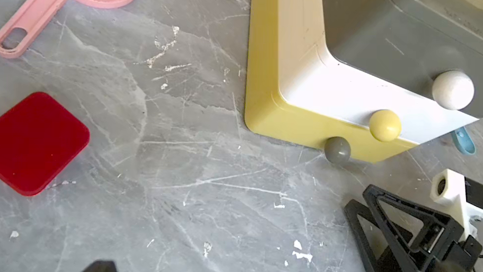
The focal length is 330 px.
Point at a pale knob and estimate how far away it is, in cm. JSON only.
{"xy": [451, 91], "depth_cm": 25.1}
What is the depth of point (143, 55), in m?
0.33
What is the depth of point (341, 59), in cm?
25.5
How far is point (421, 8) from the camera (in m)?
0.21
